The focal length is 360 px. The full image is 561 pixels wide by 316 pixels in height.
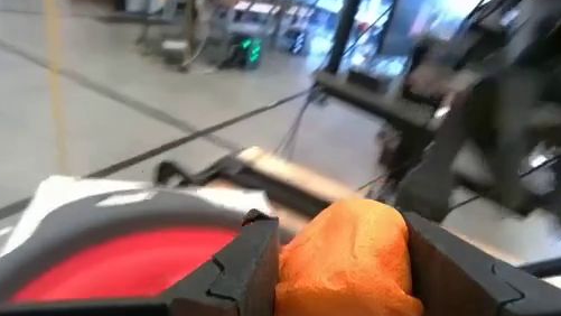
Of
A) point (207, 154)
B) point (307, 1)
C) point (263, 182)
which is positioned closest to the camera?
point (263, 182)

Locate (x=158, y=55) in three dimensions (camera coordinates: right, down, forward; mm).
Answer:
(-1475, -1248, 4538)

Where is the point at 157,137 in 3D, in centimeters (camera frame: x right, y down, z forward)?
(-88.0, -14.9, 268.1)

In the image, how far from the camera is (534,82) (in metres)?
0.19

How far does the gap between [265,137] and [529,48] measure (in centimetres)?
296.1

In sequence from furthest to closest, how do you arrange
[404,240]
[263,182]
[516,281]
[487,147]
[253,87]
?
[253,87], [263,182], [487,147], [404,240], [516,281]

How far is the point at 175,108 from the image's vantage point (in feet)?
10.63

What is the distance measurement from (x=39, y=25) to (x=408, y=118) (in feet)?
16.10

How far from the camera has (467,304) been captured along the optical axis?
67 millimetres

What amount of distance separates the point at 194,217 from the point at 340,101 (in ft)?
3.04

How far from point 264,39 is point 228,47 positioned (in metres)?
0.75

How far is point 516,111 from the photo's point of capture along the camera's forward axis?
0.19m

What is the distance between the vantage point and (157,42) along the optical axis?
4.74 metres

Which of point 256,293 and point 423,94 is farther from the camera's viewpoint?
point 423,94

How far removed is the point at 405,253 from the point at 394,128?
3.110 feet

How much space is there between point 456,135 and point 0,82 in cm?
346.7

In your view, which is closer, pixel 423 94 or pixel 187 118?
pixel 423 94

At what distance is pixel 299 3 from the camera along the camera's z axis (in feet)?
18.41

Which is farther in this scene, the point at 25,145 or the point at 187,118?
the point at 187,118

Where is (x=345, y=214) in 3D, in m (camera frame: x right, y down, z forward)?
(0.018, 0.015, 0.097)

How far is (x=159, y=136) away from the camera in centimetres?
270.9

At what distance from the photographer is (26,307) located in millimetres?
38

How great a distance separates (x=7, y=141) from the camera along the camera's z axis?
2.19 metres
